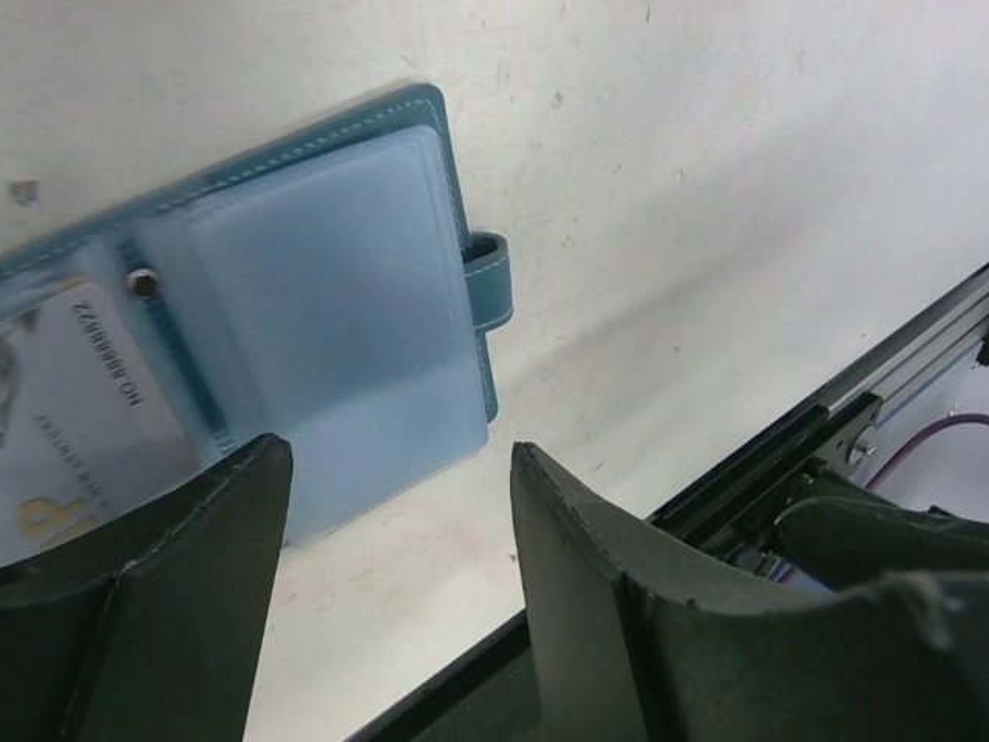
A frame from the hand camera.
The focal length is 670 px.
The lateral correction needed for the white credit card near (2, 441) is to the left.
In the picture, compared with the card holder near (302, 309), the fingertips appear lower.
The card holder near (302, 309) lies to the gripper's left.
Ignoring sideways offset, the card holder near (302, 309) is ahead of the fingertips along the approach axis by 20 millimeters.
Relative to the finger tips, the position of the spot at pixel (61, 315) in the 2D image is higher.
